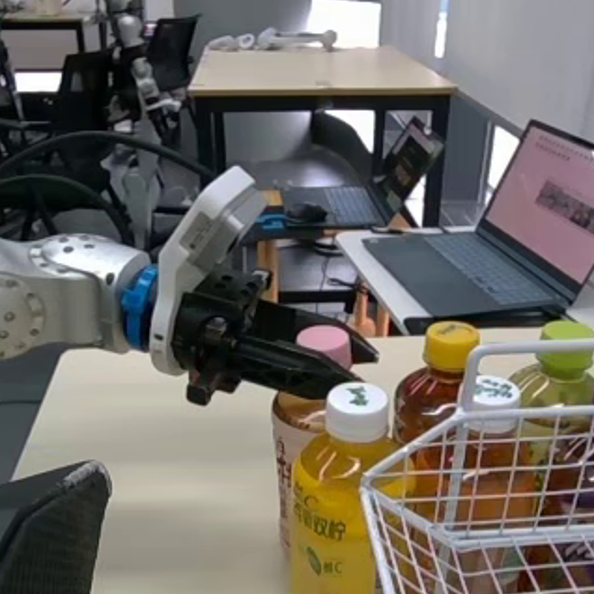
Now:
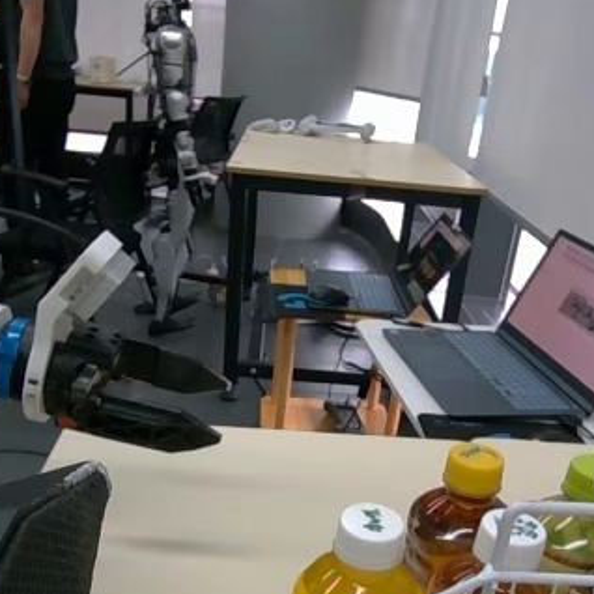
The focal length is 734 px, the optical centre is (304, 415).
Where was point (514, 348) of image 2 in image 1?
[494, 245]
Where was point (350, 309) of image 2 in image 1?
[328, 224]
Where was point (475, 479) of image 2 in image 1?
[452, 353]
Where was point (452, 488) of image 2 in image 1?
[433, 365]
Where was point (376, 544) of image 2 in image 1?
[363, 417]
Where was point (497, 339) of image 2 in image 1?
[477, 238]
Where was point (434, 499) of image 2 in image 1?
[417, 379]
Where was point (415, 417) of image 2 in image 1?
[401, 322]
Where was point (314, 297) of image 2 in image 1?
[291, 216]
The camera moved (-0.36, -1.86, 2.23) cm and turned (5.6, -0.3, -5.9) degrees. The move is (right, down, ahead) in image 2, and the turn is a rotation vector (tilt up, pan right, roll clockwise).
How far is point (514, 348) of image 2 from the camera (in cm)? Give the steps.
Match in image 1: (494, 245)
Lens distortion: small
Without the rotation = (494, 245) rotated by (-5.6, 0.3, 5.9) degrees = (508, 339)
Disparity in y = 339 - 348 = -9 px, too small to triangulate
Estimated depth ≈ 122.3 cm
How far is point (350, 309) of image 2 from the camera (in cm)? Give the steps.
Match in image 1: (328, 224)
Lens distortion: small
Without the rotation = (328, 224) rotated by (-5.6, 0.3, 5.9) degrees = (347, 302)
Disparity in y = 302 - 309 = -7 px, too small to triangulate
Estimated depth ≈ 155.9 cm
